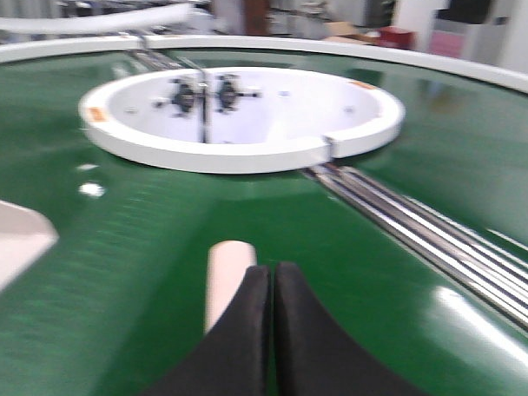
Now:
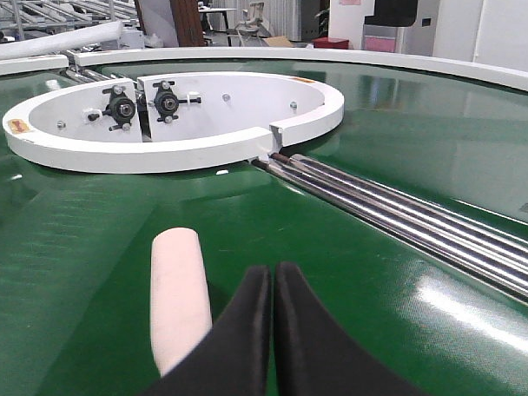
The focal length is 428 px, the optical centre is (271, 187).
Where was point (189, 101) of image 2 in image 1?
[248, 95]
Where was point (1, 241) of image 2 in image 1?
[79, 226]
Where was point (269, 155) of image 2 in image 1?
[320, 165]
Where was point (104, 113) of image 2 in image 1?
[170, 102]
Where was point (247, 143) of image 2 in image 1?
[301, 153]
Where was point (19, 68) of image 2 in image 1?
[96, 47]
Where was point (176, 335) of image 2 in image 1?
hidden
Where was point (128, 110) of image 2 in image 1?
[192, 101]
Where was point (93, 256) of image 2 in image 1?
[155, 250]
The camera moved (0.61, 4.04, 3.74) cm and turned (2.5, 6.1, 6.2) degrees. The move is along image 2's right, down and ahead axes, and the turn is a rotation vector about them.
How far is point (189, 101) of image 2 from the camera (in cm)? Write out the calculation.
Same point in image 1: (248, 95)
Lens distortion: small
Without the rotation = (248, 95) rotated by (-2.5, -6.1, -6.2) degrees = (193, 119)
Shift in y = 119 - 101 = 18 px
Pixels from centre = 119 - 187 = -68 px
Depth = (focal length * move down - pixels from centre * move ahead) / shift = (428 * 4.04 - (-68) * 3.74) / 18 = (1729.12 - (-254.32)) / 18 = 1983.44 / 18 = 110.2 cm
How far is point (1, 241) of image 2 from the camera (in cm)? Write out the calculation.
Same point in image 1: (79, 226)
Lens distortion: small
Without the rotation = (79, 226) rotated by (-2.5, -6.1, -6.2) degrees = (27, 272)
Shift in y = 272 - 241 = 31 px
Pixels from centre = 272 - 187 = 85 px
Depth = (focal length * move down - pixels from centre * move ahead) / shift = (428 * 4.04 - 85 * 3.74) / 31 = (1729.12 - 317.9) / 31 = 1411.22 / 31 = 45.5 cm
